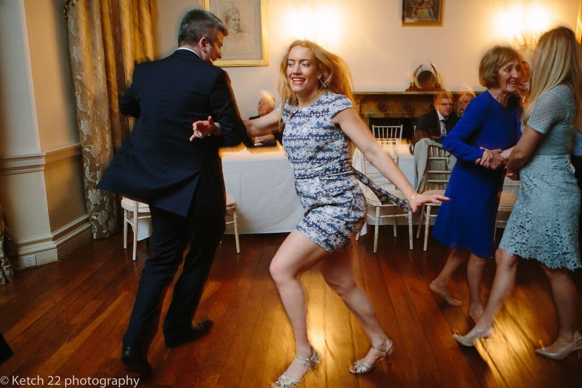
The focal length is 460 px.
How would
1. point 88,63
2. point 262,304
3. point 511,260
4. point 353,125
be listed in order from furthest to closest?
point 88,63, point 262,304, point 511,260, point 353,125

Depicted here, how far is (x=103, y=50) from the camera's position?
407 centimetres

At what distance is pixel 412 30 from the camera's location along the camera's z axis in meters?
6.64

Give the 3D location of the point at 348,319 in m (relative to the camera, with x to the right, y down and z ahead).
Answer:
(0.32, 0.69, 2.54)

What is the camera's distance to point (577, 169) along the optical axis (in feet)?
6.93

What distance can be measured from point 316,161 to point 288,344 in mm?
1019

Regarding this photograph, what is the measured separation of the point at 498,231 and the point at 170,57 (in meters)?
3.48

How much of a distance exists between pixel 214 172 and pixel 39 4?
8.07ft

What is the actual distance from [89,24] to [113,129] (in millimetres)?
943

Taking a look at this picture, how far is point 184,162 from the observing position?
76.0 inches

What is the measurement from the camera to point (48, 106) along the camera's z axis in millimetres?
3523

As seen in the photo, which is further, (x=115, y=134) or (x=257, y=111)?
(x=257, y=111)

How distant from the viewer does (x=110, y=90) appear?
4285 mm

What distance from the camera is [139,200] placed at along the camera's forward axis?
1906 millimetres

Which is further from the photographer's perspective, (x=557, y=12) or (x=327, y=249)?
(x=557, y=12)

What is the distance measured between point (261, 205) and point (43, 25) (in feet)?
7.11

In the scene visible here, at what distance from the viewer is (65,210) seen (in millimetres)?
3754

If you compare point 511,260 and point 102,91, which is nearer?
point 511,260

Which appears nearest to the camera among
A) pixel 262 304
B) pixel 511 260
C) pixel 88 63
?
pixel 511 260

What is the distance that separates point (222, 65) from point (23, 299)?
4.61 metres

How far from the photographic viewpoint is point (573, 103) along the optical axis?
190 centimetres

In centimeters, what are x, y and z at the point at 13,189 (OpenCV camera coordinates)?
(-199, -3, 329)

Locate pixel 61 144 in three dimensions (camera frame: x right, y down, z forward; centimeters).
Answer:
(-187, -41, 374)
